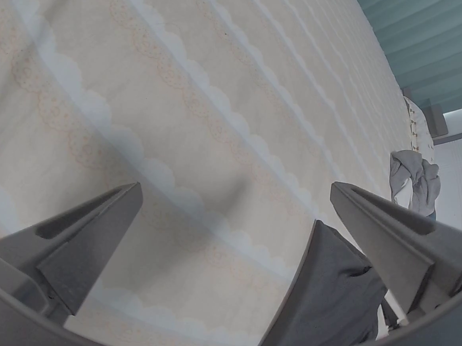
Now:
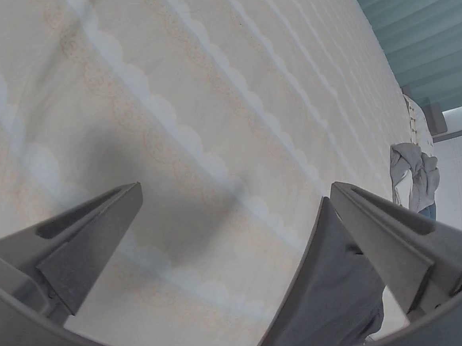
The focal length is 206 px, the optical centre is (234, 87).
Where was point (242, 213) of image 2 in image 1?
[221, 249]
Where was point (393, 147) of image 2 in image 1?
[394, 154]
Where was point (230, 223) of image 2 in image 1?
[207, 261]
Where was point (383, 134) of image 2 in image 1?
[383, 142]
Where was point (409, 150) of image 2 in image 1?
[410, 158]
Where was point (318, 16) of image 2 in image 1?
[316, 20]
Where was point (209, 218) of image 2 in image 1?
[183, 257]
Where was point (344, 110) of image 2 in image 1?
[342, 122]
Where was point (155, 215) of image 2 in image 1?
[121, 257]
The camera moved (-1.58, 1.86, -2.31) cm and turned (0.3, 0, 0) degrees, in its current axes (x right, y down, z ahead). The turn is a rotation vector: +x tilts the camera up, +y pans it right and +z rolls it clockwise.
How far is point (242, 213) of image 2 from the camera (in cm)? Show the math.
Match in image 1: (221, 249)
Lens distortion: too large to triangulate
Depth: about 15.1 cm
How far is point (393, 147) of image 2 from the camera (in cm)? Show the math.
Match in image 1: (394, 154)
Lens distortion: too large to triangulate
Depth: about 51.9 cm
